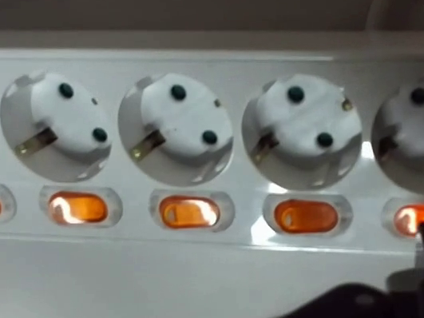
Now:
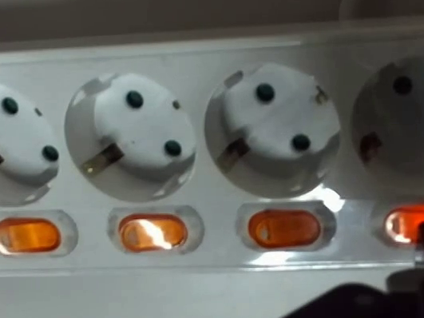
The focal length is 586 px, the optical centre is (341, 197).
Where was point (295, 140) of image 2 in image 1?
[320, 137]
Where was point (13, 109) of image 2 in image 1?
[68, 94]
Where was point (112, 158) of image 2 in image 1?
[156, 143]
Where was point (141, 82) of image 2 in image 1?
[186, 80]
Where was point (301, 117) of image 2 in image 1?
[326, 118]
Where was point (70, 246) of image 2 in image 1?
[115, 219]
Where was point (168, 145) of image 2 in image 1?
[205, 134]
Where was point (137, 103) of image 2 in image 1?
[180, 96]
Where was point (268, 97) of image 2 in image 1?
[298, 98]
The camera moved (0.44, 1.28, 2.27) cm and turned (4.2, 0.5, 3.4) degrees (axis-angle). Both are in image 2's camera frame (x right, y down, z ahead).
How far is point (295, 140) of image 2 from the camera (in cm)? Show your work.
In image 1: (320, 137)
Lens distortion: small
Corrected for the turn = (320, 137) rotated by (-4.2, -0.5, -3.4) degrees = (313, 182)
Shift in y = 182 − 140 = 42 px
Pixels from centre = 182 − 197 = -15 px
Depth = (focal length × move down − pixels from centre × move ahead) ÷ shift = (586 × 1.28 − (-15) × 2.27) ÷ 42 = (750.08 − (-34.05)) ÷ 42 = 784.13 ÷ 42 = 18.7 cm
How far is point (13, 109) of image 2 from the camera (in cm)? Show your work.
In image 1: (68, 94)
Lens distortion: small
Corrected for the turn = (68, 94) rotated by (-4.2, -0.5, -3.4) degrees = (60, 154)
Shift in x = 60 − 13 = 47 px
Pixels from centre = 60 − 341 = -281 px
Depth = (focal length × move right − pixels from centre × move ahead) ÷ shift = (586 × 0.44 − (-281) × 2.27) ÷ 47 = (257.84 − (-637.87)) ÷ 47 = 895.71 ÷ 47 = 19.1 cm
